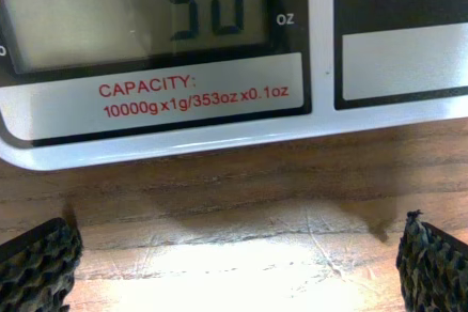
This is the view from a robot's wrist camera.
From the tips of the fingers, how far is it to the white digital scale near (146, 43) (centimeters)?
roughly 5.8 centimeters
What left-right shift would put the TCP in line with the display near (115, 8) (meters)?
Something like 0.024 meters left.
